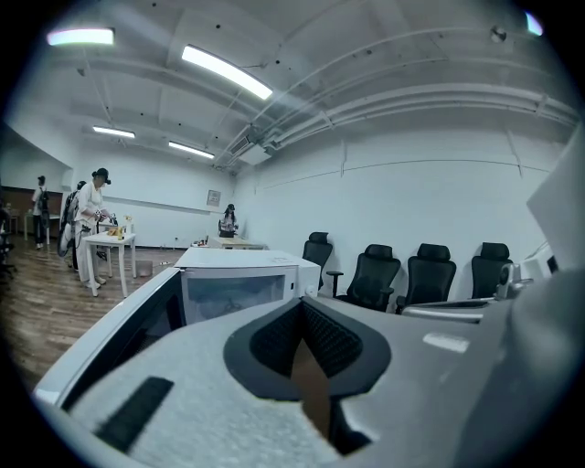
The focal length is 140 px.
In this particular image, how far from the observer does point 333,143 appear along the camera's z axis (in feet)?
7.11

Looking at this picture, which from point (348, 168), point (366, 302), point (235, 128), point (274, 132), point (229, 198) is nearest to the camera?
point (366, 302)

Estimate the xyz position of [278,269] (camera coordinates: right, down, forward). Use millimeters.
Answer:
(-52, 114, 413)

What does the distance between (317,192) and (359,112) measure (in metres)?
1.36

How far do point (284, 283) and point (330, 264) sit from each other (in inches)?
66.87

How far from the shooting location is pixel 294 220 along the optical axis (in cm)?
257.0

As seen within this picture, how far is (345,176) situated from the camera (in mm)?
1977

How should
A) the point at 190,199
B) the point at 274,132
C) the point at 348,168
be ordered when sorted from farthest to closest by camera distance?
the point at 190,199, the point at 274,132, the point at 348,168

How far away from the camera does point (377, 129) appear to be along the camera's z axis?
1.65 metres

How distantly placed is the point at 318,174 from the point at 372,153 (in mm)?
954

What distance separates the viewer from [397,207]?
1.46 meters

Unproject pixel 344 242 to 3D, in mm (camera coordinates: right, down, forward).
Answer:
(696, 149, 1898)

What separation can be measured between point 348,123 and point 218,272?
286.0 centimetres

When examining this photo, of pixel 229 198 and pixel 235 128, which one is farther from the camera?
pixel 229 198

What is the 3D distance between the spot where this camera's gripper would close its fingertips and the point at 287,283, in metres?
0.35

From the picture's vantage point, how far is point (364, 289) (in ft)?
4.70

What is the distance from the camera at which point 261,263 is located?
411mm

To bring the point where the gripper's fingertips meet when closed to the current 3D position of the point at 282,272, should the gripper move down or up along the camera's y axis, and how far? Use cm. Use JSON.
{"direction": "down", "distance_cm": 7.5}

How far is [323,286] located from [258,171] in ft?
11.34

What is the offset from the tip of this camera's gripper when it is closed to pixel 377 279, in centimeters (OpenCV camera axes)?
(92.4, 47.8, 126.8)

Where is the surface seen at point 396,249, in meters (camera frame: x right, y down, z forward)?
(1.208, 0.202, 1.433)

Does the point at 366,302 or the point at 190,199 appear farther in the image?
the point at 190,199

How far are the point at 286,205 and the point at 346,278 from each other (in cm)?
177.2

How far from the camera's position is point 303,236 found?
2397 mm

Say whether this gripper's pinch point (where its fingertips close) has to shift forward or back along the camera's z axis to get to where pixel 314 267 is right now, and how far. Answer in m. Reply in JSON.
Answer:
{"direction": "forward", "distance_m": 0.345}

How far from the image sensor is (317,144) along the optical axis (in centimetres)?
240.1

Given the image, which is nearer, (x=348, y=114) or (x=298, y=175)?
(x=348, y=114)
